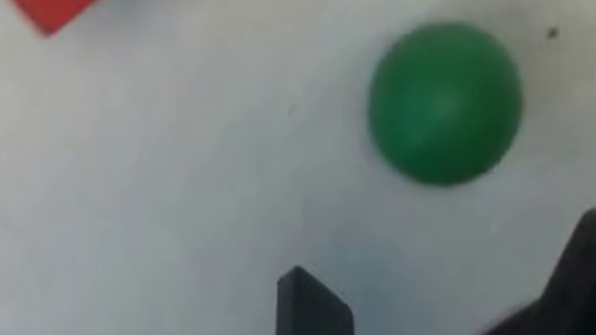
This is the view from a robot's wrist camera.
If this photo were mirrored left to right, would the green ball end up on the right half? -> no
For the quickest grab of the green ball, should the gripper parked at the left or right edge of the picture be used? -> right
